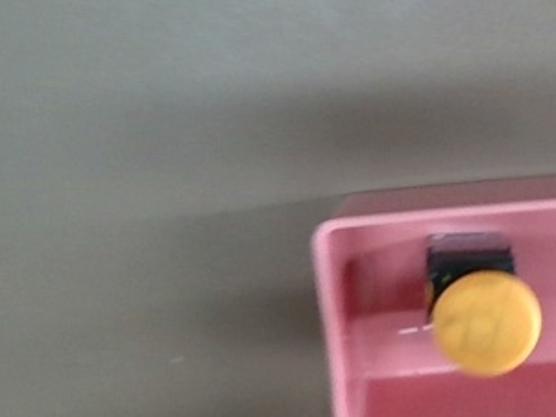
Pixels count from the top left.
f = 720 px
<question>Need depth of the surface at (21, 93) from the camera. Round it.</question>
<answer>Roughly 32cm from the viewpoint.</answer>
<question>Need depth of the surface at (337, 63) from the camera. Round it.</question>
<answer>Roughly 31cm from the viewpoint.</answer>
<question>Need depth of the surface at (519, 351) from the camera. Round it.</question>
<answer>Roughly 24cm from the viewpoint.</answer>
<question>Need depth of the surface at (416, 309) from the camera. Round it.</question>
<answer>Roughly 33cm from the viewpoint.</answer>
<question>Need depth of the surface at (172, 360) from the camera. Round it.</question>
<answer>Roughly 35cm from the viewpoint.</answer>
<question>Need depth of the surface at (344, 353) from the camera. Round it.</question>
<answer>Roughly 28cm from the viewpoint.</answer>
